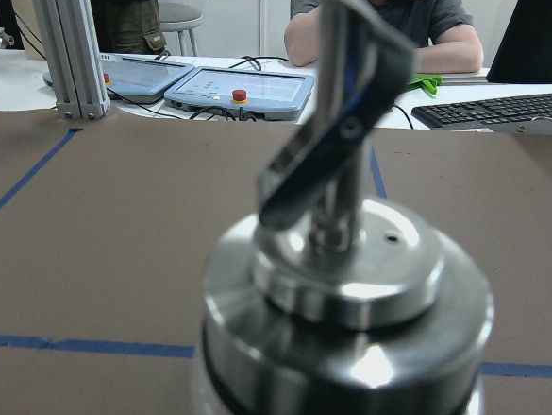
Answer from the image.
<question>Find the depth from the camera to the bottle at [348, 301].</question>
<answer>14.6 cm</answer>
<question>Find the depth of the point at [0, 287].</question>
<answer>35.0 cm</answer>
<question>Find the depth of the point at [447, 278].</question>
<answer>17.0 cm</answer>
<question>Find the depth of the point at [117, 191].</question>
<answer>47.3 cm</answer>
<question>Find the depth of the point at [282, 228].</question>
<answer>15.8 cm</answer>
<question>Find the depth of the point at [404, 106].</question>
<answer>97.1 cm</answer>
